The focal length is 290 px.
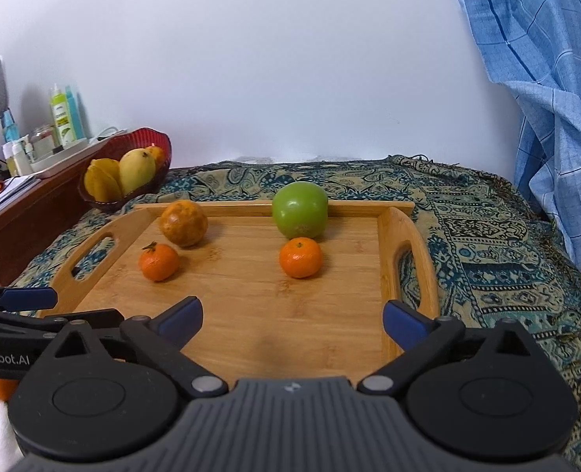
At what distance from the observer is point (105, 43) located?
566 millimetres

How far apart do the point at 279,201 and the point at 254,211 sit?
7.4 centimetres

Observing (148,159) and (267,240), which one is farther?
(148,159)

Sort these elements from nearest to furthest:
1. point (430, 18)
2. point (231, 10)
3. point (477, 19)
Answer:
1. point (477, 19)
2. point (430, 18)
3. point (231, 10)

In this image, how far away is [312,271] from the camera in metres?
0.245

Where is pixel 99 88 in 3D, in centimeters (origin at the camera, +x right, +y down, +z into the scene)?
(-56.4, -43.1, 64.5)

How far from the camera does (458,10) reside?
0.391m

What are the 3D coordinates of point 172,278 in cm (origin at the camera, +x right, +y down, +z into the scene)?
(-11.8, 4.3, 27.5)

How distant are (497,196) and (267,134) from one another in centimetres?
49.2

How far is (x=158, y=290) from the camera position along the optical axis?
262 mm

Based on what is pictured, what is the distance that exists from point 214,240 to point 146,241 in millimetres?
98

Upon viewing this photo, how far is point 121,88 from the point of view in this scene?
0.638 meters

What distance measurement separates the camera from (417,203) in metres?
0.364

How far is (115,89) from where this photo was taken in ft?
2.102

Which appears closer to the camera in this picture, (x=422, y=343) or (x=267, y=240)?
(x=422, y=343)

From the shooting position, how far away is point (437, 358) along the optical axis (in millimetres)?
68

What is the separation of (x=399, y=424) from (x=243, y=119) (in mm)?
675

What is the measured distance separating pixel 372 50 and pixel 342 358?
57.0 centimetres

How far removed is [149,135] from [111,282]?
41.4 cm

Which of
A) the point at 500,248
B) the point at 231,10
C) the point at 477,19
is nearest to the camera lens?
the point at 500,248

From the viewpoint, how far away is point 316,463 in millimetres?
37

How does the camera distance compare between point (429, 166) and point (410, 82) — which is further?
point (410, 82)

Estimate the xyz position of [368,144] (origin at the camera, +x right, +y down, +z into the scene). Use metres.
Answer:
(0.169, -0.199, 0.603)
